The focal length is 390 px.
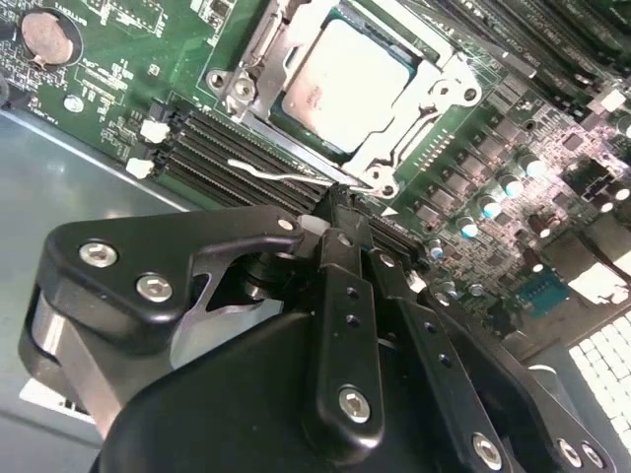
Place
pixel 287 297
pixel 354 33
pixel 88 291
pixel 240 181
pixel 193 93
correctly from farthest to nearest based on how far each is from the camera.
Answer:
pixel 240 181 → pixel 193 93 → pixel 354 33 → pixel 287 297 → pixel 88 291

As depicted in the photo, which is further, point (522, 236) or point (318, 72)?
point (522, 236)

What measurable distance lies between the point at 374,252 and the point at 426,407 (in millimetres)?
60

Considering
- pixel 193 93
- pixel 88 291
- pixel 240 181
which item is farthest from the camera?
pixel 240 181

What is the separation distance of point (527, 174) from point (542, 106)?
3.0 cm

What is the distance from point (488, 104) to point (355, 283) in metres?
0.12

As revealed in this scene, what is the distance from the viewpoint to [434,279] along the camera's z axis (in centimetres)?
22.3

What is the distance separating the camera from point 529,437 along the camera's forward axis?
3.22 inches

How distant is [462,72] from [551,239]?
0.340 feet

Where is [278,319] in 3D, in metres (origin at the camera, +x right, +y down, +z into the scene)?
(-0.008, 0.018, 0.084)

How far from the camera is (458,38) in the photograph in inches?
6.11

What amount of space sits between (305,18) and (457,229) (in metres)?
0.12

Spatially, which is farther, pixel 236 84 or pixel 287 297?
pixel 236 84

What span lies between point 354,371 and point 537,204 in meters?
0.17

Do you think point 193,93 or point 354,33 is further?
point 193,93

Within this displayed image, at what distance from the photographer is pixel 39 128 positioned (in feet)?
0.59

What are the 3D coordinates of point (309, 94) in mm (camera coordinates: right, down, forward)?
(-2, -59, 164)

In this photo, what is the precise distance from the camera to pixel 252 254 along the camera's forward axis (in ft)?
0.34

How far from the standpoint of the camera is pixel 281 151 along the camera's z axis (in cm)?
18.6

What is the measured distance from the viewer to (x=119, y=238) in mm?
76

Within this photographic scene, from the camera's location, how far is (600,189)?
0.576ft

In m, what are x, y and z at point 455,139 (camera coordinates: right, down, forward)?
(0.064, -0.043, 0.178)

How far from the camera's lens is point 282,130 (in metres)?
0.18
